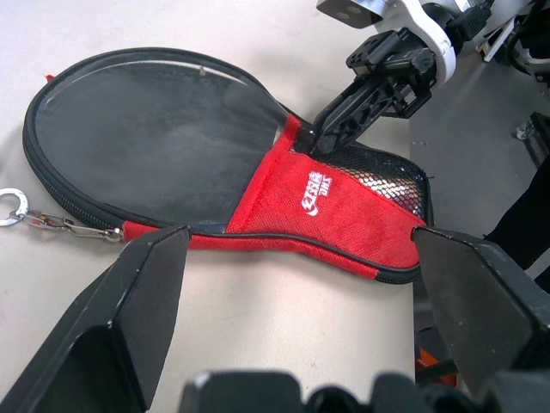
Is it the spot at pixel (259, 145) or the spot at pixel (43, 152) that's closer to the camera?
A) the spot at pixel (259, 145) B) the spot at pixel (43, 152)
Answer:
B
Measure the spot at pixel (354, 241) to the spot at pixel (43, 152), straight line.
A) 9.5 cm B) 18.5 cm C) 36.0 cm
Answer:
B
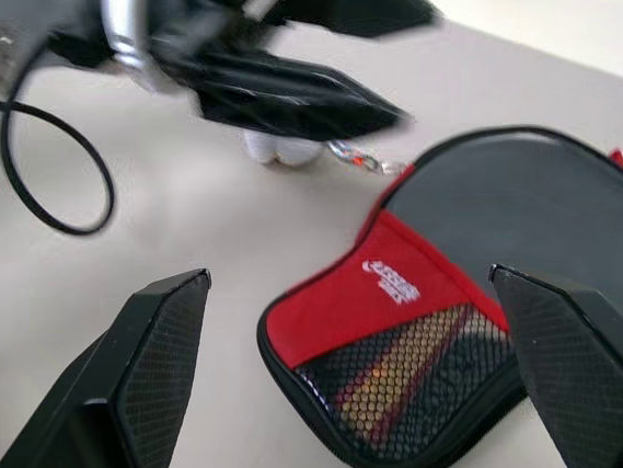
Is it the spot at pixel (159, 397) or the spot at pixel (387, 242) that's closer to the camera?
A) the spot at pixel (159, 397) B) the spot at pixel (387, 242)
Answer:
A
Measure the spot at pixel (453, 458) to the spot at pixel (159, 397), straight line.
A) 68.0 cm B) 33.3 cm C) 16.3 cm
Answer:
C
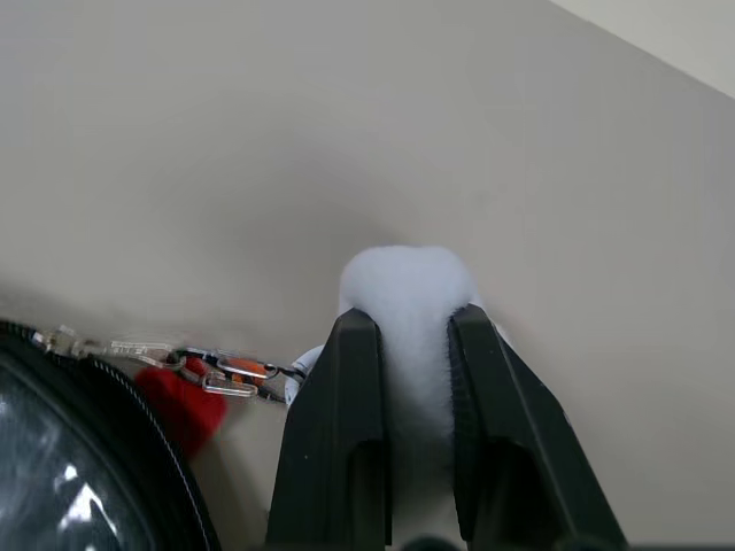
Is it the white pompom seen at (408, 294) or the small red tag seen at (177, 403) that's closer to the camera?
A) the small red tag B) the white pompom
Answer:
B
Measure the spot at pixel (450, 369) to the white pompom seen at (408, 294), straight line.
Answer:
1.5 cm
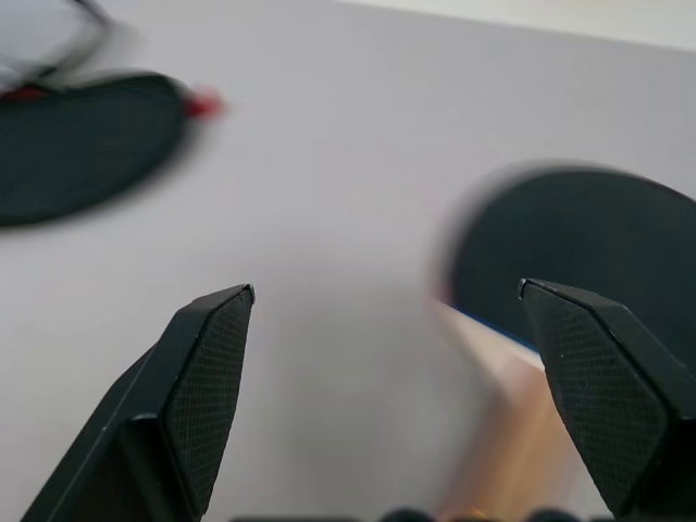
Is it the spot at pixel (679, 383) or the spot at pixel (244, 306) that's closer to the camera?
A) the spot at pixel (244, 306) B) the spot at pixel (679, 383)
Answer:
B
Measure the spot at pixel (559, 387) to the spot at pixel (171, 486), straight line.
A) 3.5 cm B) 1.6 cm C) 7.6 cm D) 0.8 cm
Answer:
C
